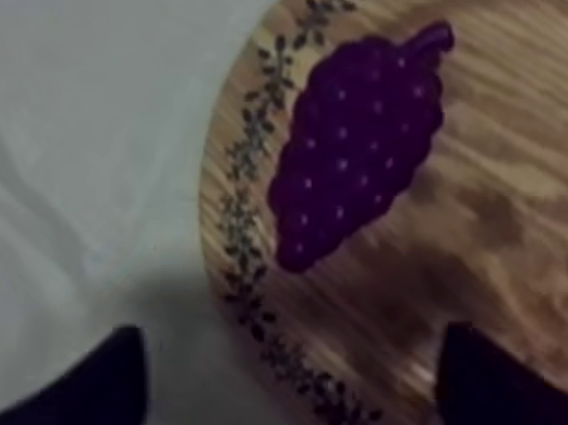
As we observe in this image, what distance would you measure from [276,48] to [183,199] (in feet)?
0.342

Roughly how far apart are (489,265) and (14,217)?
30.8 centimetres

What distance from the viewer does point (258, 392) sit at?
1.077 feet

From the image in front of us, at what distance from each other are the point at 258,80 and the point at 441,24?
107 millimetres

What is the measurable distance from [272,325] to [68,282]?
144 mm

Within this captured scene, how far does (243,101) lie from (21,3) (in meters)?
0.184

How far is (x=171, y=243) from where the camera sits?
1.130ft

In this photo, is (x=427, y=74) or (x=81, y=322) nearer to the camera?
(x=427, y=74)

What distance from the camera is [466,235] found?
0.295 m

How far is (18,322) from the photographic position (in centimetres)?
37.7

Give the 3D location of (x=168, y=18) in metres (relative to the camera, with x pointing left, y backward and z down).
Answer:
(0.072, -0.343, -0.121)

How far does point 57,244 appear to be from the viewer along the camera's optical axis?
36.7cm

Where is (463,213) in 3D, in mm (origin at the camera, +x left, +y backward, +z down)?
(-95, -296, 0)

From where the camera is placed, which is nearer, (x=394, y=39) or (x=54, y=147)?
(x=394, y=39)

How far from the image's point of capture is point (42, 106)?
0.364 m

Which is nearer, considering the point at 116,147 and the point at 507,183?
the point at 507,183

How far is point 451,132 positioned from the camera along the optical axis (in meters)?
0.297

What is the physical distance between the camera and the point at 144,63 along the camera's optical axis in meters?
0.349

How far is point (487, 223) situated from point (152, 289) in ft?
0.657

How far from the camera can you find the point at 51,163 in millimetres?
365

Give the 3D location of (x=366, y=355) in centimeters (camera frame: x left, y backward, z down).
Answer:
(-4.5, -31.1, 7.9)
